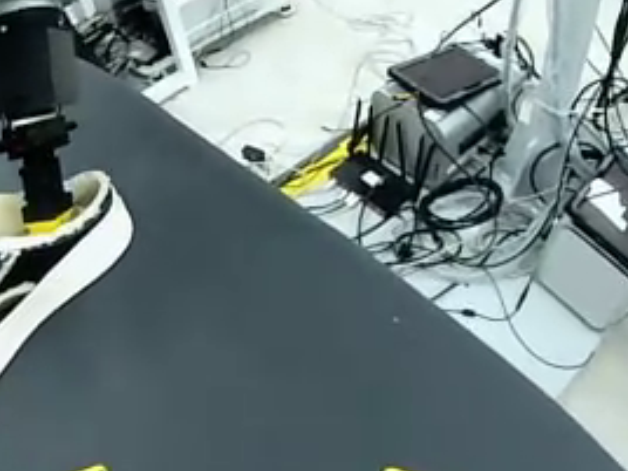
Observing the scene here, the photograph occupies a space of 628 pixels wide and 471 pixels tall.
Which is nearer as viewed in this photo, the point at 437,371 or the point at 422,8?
the point at 437,371

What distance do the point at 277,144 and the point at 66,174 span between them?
1159 millimetres

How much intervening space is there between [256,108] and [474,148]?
31.47 inches

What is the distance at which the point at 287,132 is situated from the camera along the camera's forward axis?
1618 mm

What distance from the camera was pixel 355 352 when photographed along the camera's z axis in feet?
1.057

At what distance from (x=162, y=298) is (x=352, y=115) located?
1.395 metres

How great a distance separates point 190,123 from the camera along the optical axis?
1.679 m

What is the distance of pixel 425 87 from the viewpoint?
1.126m

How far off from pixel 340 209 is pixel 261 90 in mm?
725

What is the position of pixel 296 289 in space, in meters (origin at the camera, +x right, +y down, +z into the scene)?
(-0.013, 0.039, 0.355)

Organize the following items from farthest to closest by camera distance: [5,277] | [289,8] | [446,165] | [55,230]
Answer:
[289,8] > [446,165] > [55,230] > [5,277]

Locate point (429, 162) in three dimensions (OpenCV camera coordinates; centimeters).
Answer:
(28.6, -18.2, 119.3)

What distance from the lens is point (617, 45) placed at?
76.3 cm

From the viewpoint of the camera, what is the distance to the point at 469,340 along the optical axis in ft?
1.060

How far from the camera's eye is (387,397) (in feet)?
0.992

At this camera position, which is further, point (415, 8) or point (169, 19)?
point (415, 8)

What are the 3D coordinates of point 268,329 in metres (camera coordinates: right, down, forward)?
(-0.031, 0.064, 0.337)

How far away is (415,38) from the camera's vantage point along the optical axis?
1958 mm

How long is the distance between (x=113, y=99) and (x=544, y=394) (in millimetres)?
516

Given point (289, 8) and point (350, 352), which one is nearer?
point (350, 352)

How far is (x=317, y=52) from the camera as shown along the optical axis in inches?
75.00

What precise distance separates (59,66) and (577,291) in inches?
41.31

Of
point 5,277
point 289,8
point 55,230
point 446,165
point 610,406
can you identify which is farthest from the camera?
point 289,8
